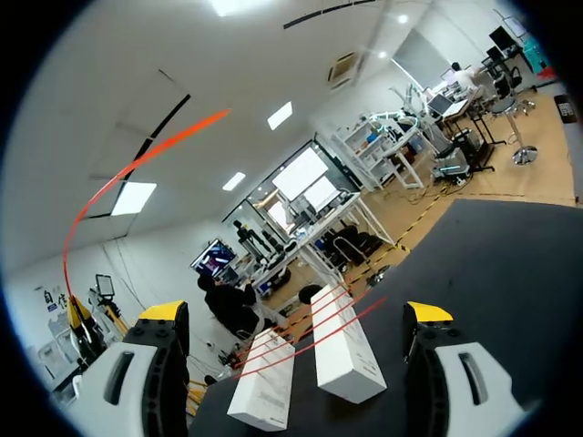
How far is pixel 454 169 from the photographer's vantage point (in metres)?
1.671

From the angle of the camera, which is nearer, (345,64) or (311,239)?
(311,239)

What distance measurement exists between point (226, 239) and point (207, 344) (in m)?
3.742

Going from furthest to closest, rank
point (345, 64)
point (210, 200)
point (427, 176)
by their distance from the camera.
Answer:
point (210, 200)
point (345, 64)
point (427, 176)

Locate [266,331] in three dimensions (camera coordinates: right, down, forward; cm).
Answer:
(-8.3, 30.3, 46.8)

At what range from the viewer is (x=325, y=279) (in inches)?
78.93

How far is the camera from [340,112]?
4.267 meters

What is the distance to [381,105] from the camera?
13.427 ft

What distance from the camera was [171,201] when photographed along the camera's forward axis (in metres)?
2.965

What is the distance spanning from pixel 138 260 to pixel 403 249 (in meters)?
3.674

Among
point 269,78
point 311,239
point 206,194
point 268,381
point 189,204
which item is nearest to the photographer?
point 268,381

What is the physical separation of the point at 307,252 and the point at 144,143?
2153 millimetres

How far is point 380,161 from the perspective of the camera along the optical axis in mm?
4111

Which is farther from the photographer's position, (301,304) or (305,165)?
(301,304)

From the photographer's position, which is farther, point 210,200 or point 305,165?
point 210,200

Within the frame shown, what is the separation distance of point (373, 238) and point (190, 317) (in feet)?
9.744

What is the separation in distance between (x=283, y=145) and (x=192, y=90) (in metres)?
3.779

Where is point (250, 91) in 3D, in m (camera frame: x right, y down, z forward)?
(-0.613, -1.779, 2.108)

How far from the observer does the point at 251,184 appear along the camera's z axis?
5.842m

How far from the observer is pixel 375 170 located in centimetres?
423.4

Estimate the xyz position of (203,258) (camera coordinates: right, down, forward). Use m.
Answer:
(-1.267, 0.483, 2.384)

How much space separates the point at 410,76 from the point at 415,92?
3.233 m

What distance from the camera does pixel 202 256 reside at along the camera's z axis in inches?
93.46
